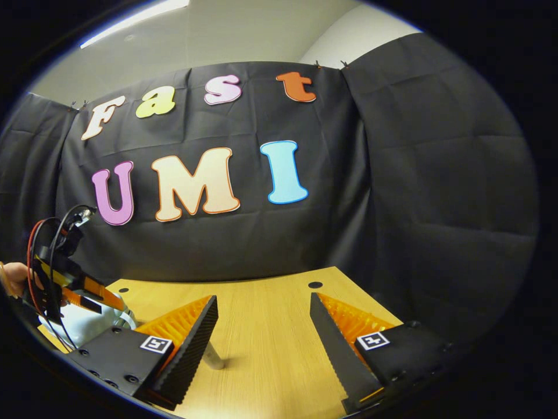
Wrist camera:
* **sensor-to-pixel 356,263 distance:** 87.6 centimetres
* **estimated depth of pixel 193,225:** 72.7 centimetres
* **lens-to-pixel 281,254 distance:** 80.8 centimetres
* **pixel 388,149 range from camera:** 76.4 centimetres
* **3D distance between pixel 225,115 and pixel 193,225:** 62.9 centimetres
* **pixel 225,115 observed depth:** 79.7 centimetres
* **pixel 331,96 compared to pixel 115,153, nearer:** pixel 115,153
